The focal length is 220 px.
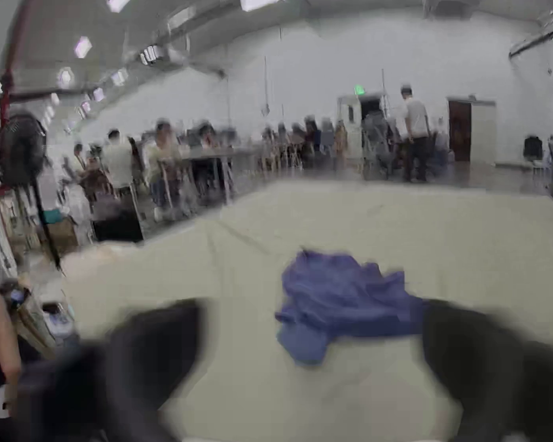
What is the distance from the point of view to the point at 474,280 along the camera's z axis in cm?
37.5

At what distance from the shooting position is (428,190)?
3.545 feet

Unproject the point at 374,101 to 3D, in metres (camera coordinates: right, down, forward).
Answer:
(2.917, -3.658, 5.753)

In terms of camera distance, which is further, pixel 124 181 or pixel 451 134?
pixel 451 134

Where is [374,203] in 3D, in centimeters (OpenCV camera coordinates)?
(44.8, -7.5, 96.0)

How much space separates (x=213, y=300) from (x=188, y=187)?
2518mm

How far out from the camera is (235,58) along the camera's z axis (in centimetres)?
733.3

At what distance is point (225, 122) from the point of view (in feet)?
28.12

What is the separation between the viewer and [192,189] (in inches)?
108.33

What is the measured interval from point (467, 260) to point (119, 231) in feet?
6.57

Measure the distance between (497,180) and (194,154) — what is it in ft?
18.37

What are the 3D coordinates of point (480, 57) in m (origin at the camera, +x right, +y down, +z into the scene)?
(5.907, -4.755, 3.448)

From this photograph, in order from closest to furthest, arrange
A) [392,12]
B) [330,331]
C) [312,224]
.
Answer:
[330,331], [312,224], [392,12]

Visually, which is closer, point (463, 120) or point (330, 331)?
point (330, 331)

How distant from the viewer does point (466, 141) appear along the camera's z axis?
4779mm

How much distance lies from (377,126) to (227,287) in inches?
148.42

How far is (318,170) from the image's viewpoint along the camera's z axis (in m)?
4.96

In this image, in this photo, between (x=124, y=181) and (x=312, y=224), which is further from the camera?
(x=124, y=181)

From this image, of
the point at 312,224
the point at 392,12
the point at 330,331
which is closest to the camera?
the point at 330,331

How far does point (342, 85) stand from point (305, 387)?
24.803 feet

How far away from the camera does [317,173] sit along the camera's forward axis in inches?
184.93

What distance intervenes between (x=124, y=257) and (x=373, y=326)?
74.4cm

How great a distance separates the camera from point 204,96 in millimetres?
8625
